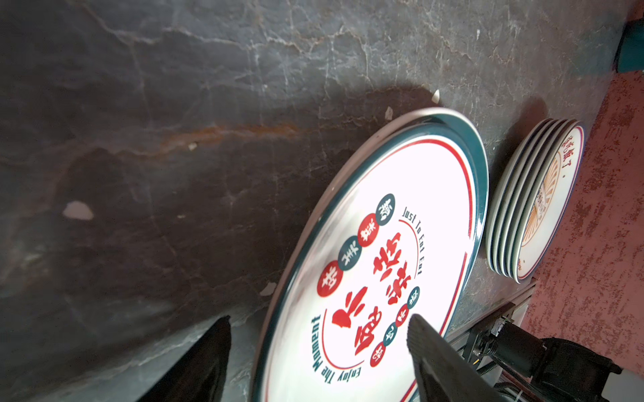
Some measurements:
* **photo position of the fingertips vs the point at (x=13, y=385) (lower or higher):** Higher
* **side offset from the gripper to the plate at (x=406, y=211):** Right: 2.3 inches
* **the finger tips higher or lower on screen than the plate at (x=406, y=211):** Lower
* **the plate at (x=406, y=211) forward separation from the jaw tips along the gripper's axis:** 2.7 inches
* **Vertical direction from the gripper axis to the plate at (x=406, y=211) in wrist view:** Up
